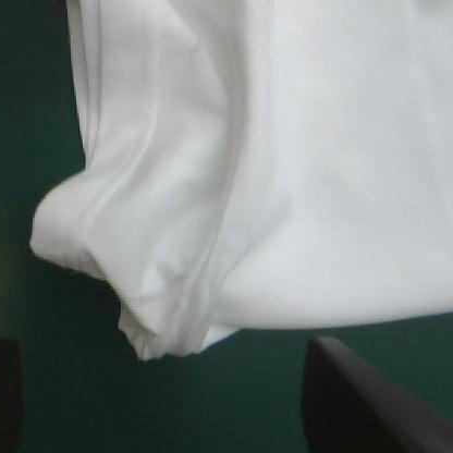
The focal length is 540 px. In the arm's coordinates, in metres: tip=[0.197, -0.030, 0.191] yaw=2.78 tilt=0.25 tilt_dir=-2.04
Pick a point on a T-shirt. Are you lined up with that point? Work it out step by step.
T-shirt: pixel (300, 160)
Spot straight below the gripper: (159, 300)
Error right in the image ≈ 0.061 m
Error up in the image ≈ 0.049 m
Image right, in the arm's axes = (cos(yaw), sin(yaw)) = (cos(2.78), sin(2.78)) = (-0.935, 0.354)
Image up, in the arm's axes = (-sin(yaw), cos(yaw)) = (-0.354, -0.935)
Move = error right × image right + error up × image up = 0.061 × (-0.935, 0.354) + 0.049 × (-0.354, -0.935) = (-0.074, -0.024) m
Goal = tip + move = (0.197, -0.030) + (-0.074, -0.024) = (0.123, -0.054) m
Length of the move = √((-0.074)² + (-0.024)²) = 0.078 m
Lined up (within 0.02 m)? 0.078 ≥ 0.02, so no
